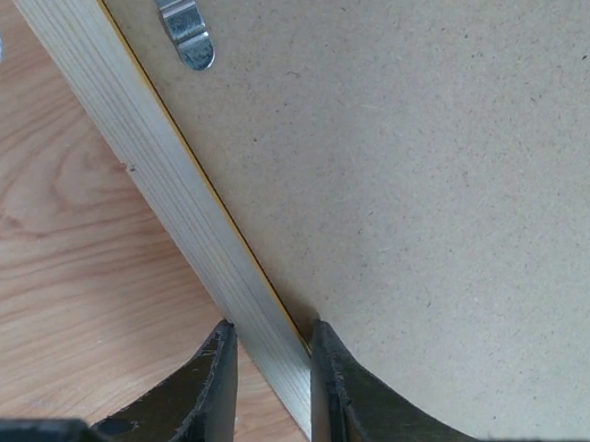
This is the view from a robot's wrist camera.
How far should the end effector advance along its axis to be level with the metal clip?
approx. 3.4 cm
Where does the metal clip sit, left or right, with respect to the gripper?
left
